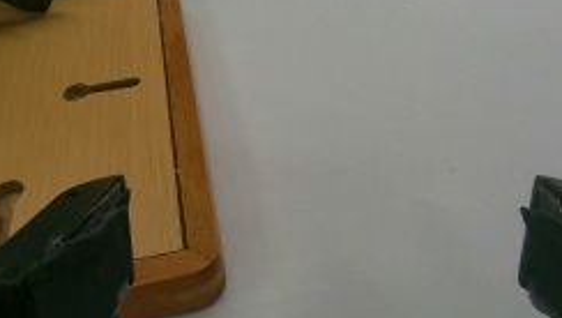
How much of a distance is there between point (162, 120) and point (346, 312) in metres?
0.088

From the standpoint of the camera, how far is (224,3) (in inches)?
10.21

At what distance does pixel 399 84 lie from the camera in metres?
0.212

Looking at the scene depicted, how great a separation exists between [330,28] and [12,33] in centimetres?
14.0

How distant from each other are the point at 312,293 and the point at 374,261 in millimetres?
23

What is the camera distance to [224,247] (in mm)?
163

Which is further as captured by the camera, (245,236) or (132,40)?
(132,40)

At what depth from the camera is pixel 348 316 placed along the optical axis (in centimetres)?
14.5

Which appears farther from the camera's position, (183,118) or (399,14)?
(399,14)

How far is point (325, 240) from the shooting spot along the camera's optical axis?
16.3 cm

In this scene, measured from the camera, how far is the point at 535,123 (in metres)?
0.195

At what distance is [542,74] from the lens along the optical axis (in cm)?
21.3

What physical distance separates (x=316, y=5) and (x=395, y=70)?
6.1 cm

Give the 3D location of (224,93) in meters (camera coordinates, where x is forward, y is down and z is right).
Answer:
(0.213, -0.028, -0.024)

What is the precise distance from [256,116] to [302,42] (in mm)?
52

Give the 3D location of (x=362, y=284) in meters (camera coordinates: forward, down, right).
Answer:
(0.152, 0.038, 0.025)

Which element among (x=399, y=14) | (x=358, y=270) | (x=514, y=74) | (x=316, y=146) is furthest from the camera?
(x=399, y=14)

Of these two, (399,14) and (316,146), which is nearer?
(316,146)

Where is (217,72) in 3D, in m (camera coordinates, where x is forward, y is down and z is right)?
(0.223, -0.038, -0.028)

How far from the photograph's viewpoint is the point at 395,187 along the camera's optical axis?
0.176m

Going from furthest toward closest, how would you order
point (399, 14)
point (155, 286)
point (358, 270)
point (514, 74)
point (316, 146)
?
point (399, 14), point (514, 74), point (316, 146), point (358, 270), point (155, 286)

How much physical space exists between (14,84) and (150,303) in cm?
10.8

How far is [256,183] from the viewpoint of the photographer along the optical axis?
18.0 centimetres
